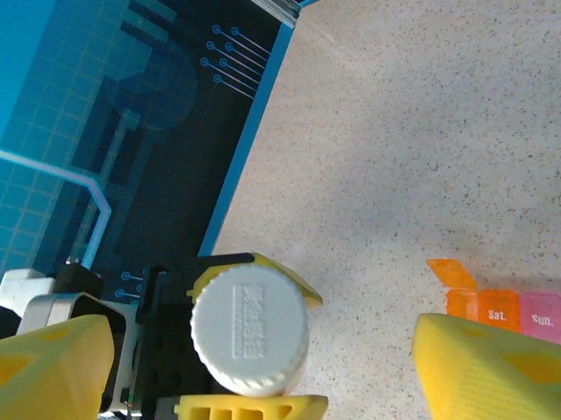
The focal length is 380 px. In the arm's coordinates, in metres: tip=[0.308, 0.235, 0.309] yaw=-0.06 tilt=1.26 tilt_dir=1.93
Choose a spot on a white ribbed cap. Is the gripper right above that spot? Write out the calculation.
White ribbed cap: pixel (249, 321)
Where the gripper would land: right of the image
Offset right in the image ≈ -0.030 m
Offset up in the image ≈ 0.012 m
Image right, in the arm's axes = (cos(yaw), sin(yaw)) = (cos(-0.06), sin(-0.06)) = (0.998, -0.060)
Image up, in the arm's axes = (-sin(yaw), cos(yaw)) = (0.060, 0.998)
Move = offset right × image right + offset up × image up = -0.030 × (0.998, -0.060) + 0.012 × (0.060, 0.998) = (-0.029, 0.014) m
New position = tip + move = (0.308, 0.235) + (-0.029, 0.014) = (0.279, 0.249) m
Distance to move = √((-0.029)² + 0.014²) = 0.032 m
Lined up (within 0.02 m)? 0.032 ≥ 0.02, so no
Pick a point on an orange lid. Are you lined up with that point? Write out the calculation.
Orange lid: pixel (449, 271)
Where the gripper would land: right of the image
Offset right in the image ≈ -0.059 m
Offset up in the image ≈ 0.099 m
Image right, in the arm's axes = (cos(yaw), sin(yaw)) = (cos(-0.06), sin(-0.06)) = (0.998, -0.060)
Image up, in the arm's axes = (-sin(yaw), cos(yaw)) = (0.060, 0.998)
Move = offset right × image right + offset up × image up = -0.059 × (0.998, -0.060) + 0.099 × (0.060, 0.998) = (-0.053, 0.102) m
New position = tip + move = (0.308, 0.235) + (-0.053, 0.102) = (0.255, 0.337) m
Distance to move = √((-0.053)² + 0.102²) = 0.115 m
Lined up (within 0.02 m)? 0.115 ≥ 0.02, so no
